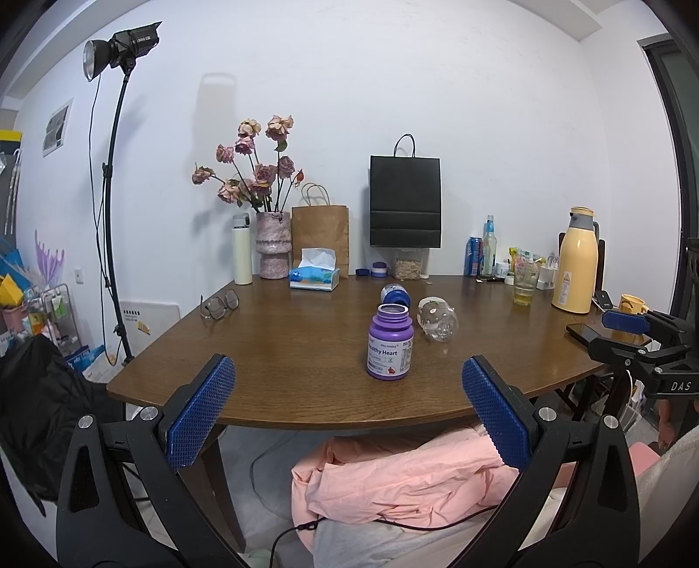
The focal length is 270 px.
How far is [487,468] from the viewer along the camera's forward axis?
240mm

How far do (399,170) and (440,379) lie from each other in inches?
28.65

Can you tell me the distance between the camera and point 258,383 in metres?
0.339

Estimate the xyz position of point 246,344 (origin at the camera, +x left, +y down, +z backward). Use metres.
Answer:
(0.181, 0.118, -0.450)

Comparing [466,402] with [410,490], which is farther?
[466,402]

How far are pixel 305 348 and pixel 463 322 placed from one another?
0.356m

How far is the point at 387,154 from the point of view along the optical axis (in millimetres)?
960

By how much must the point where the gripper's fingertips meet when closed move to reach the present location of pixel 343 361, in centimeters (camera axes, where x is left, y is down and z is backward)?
(0.5, 9.6, -27.7)

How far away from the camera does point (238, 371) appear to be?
36.4 cm

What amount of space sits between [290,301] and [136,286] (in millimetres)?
925

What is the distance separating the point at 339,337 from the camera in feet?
1.625

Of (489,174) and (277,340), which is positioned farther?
(489,174)

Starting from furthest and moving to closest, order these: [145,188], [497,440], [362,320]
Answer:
[145,188]
[362,320]
[497,440]

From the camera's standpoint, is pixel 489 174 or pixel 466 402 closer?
pixel 466 402

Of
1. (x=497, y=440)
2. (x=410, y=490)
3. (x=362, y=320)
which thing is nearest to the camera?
(x=497, y=440)

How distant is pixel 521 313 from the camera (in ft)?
2.026

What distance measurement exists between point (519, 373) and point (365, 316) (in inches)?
13.98

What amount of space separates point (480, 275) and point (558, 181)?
28.80 inches

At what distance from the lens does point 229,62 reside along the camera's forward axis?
81.3cm

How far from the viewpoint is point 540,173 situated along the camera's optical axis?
3.283ft

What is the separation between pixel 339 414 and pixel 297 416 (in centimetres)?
4.9

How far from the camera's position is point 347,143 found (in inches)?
37.09

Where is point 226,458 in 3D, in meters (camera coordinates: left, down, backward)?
(0.512, 0.767, -0.871)

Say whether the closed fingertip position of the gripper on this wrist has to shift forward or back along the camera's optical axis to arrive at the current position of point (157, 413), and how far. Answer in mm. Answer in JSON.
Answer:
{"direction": "back", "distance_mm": 70}

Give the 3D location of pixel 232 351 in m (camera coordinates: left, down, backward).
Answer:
(0.196, 0.125, -0.420)

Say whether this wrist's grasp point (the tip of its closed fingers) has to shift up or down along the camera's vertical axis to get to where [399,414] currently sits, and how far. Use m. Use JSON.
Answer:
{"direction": "down", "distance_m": 0.127}

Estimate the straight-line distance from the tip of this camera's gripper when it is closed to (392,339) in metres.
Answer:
0.225
